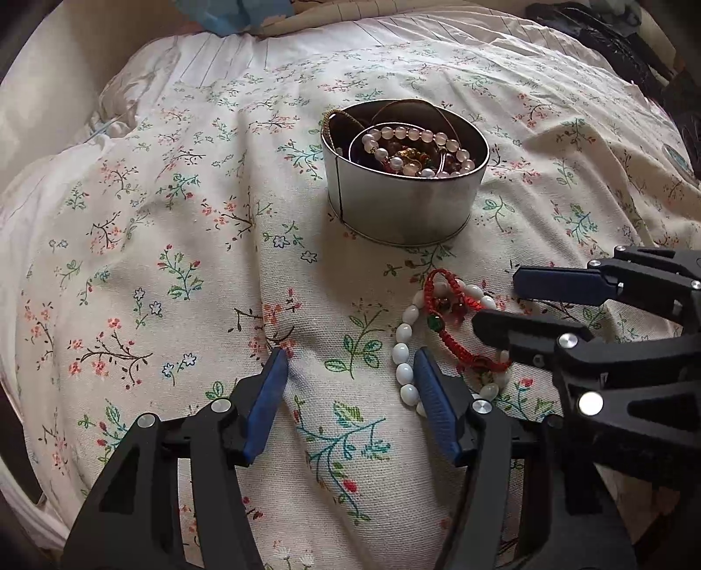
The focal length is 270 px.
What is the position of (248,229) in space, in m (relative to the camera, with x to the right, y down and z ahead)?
(-0.070, -0.039, 0.176)

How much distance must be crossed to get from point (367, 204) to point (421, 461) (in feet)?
0.40

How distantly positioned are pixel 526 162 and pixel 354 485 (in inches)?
9.67

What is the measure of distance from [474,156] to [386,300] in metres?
0.10

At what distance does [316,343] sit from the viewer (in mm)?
120

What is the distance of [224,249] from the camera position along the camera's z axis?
16.7 cm

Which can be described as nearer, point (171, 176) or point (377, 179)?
point (377, 179)

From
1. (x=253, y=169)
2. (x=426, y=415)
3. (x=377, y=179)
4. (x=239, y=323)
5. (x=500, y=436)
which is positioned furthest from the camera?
(x=253, y=169)

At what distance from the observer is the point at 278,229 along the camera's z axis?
0.497 ft

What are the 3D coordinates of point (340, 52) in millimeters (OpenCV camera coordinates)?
(-14, -402, 338)

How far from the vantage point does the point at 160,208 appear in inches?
7.19

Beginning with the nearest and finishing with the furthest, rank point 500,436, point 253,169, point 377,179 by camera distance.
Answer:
point 500,436
point 377,179
point 253,169

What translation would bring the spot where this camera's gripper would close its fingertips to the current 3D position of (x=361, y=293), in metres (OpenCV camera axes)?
(0.007, -0.031, 0.008)

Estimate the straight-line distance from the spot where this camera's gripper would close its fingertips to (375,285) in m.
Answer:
0.04

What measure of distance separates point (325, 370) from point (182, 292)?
11.3cm

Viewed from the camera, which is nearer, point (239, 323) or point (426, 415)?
point (426, 415)

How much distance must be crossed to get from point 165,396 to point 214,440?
0.09 metres

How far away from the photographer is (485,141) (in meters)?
0.13

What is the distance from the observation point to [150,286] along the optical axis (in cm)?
14.9

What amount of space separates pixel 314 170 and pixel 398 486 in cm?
19.5

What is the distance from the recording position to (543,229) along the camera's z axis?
14.0 cm

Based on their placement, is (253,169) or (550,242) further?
(253,169)

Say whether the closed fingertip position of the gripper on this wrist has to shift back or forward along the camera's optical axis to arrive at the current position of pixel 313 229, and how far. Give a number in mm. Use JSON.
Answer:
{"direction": "forward", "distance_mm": 29}

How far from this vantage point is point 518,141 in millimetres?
183

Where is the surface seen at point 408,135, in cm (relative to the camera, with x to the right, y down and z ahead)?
(3.8, -9.4, 14.8)

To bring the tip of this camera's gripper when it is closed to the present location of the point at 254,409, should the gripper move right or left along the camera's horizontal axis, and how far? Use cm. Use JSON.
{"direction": "left", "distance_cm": 3.0}

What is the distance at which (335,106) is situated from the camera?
0.22 meters
